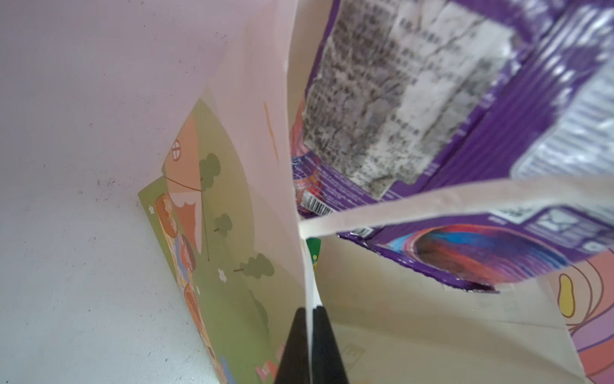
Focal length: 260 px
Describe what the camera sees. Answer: The camera is looking closely at an open paper or card container with a cartoon landscape printed on its outside. Shiny purple packaging with small print and a barcode is inside it. A plain pale surface fills the left side, and dark gripper tips show at the bottom edge.
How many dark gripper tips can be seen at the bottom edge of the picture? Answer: Two dark gripper tips can be seen.
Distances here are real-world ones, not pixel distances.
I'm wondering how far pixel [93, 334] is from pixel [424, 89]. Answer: 0.313 m
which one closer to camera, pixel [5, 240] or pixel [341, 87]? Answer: pixel [341, 87]
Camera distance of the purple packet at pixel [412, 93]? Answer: 0.055 m
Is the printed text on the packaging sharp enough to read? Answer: No, the small print is too blurry to make out.
